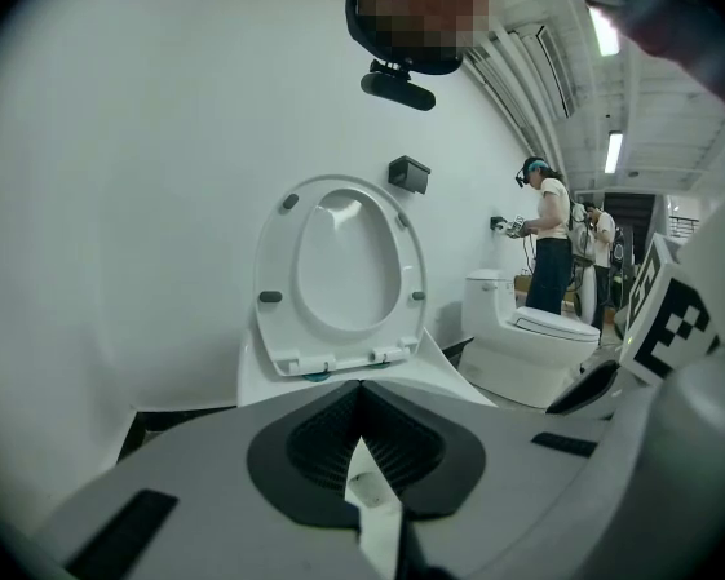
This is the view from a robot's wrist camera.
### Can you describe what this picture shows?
A wide-angle gripper view shows white toilets along a white wall, with people standing in the background on the right.

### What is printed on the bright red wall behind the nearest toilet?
The wall behind the nearest toilet is white, not red, and nothing is printed on it.

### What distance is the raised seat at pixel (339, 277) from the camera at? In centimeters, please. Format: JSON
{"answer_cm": 38.6}

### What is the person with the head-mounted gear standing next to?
The person is standing next to a white toilet with its lid closed.

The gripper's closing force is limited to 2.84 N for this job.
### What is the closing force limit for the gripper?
2.84 N

